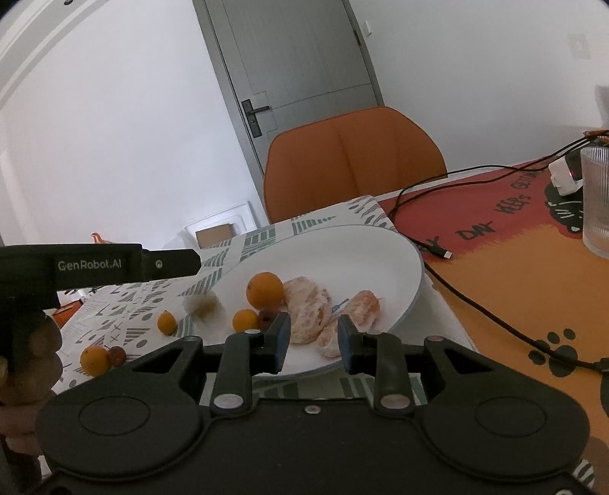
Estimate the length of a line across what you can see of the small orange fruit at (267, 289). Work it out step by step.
Actual size: about 3.7 cm
Opposite edges: (245, 294), (283, 286)
Size in the image = sqrt((283 - 245)^2 + (294 - 286)^2) = 39 px
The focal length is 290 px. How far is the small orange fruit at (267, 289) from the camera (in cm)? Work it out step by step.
Depth = focal length * actual size / size in the image = 290 * 3.7 / 39 = 27.5 cm
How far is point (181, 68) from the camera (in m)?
1.319
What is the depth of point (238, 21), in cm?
122.6
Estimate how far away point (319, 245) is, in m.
0.319
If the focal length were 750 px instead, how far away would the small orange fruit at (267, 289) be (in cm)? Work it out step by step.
Depth = focal length * actual size / size in the image = 750 * 3.7 / 39 = 71.2 cm
